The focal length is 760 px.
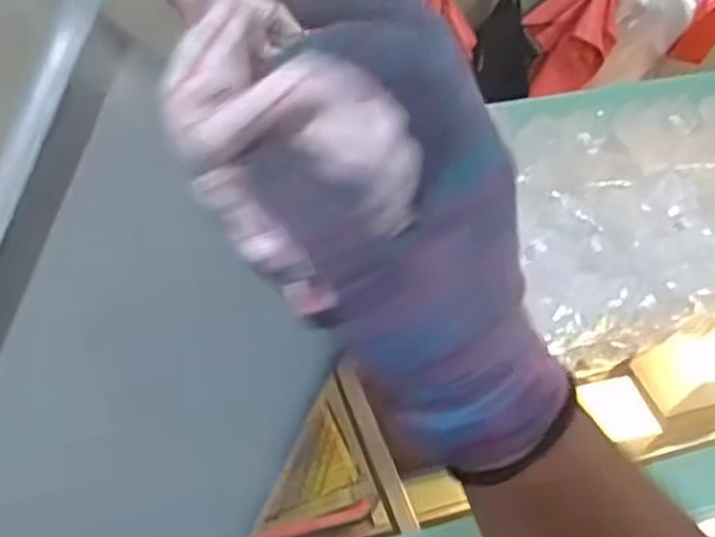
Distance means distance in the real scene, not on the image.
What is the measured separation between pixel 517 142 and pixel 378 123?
75.0cm

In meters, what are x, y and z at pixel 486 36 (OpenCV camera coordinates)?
(0.248, -0.453, 1.547)

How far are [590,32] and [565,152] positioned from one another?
774 millimetres

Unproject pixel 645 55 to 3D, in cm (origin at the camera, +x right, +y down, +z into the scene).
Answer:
(57.7, -43.2, 164.7)

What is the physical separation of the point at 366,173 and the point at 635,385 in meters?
1.025

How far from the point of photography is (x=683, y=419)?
1.177m

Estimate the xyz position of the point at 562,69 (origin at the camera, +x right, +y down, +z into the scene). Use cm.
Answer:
(41.0, -40.2, 162.2)

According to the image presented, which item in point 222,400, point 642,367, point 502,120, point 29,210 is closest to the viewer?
point 29,210

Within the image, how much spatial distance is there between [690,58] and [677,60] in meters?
0.027

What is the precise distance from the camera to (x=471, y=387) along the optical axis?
0.276 m

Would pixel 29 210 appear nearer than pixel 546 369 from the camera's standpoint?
Yes

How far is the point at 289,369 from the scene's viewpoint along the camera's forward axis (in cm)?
27.9

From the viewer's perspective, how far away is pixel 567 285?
2.455 feet

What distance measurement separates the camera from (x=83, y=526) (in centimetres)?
24.8

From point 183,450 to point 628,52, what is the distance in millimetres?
1585

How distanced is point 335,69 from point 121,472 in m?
0.153

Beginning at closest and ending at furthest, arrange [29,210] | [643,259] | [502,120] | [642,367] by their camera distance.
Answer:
[29,210], [643,259], [502,120], [642,367]

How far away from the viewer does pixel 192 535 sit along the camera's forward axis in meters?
0.269

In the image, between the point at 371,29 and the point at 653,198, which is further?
the point at 653,198

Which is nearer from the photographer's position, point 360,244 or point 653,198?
point 360,244

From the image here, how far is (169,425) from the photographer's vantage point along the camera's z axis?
0.869 ft

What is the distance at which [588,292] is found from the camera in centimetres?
74.8

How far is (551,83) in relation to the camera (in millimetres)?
1631
